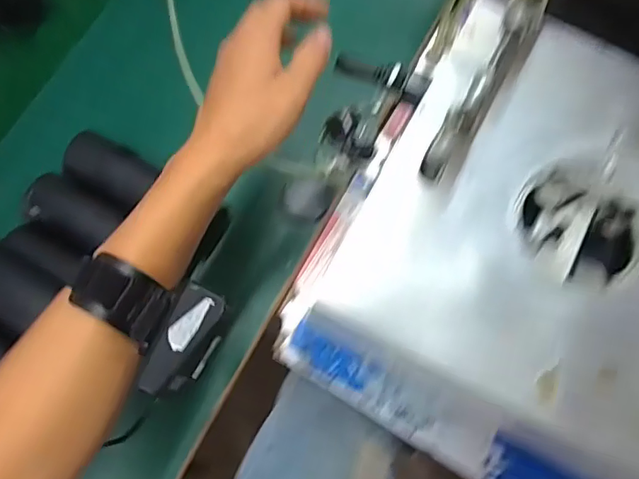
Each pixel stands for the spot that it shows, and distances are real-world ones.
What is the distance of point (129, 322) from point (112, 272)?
31mm

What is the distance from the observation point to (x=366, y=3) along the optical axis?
2.287 feet

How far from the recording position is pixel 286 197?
53.4cm

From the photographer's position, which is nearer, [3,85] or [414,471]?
[3,85]

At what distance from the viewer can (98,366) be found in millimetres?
278

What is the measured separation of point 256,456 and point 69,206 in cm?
30.9

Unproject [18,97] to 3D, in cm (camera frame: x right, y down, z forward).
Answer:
(-37.8, -17.8, 62.3)

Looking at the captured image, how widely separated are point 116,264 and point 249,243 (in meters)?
0.237

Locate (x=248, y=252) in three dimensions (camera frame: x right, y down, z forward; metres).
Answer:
(-0.073, 0.013, 0.520)

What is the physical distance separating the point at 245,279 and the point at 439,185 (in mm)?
213

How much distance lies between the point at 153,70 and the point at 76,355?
451 mm

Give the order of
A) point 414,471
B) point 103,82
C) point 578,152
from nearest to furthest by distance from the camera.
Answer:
point 578,152
point 103,82
point 414,471

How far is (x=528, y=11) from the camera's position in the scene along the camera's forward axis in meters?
0.374

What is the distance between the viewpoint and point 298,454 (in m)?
0.485

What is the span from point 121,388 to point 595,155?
38.5 centimetres

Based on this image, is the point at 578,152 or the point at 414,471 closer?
the point at 578,152

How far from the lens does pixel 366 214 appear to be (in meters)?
0.515

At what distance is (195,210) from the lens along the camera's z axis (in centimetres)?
30.6

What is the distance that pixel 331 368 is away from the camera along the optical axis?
510 mm

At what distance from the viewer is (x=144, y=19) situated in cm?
61.5

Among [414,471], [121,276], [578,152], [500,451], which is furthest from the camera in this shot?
[414,471]

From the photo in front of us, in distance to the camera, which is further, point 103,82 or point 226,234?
point 103,82

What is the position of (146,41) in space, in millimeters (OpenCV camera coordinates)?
(-213, -242, 618)
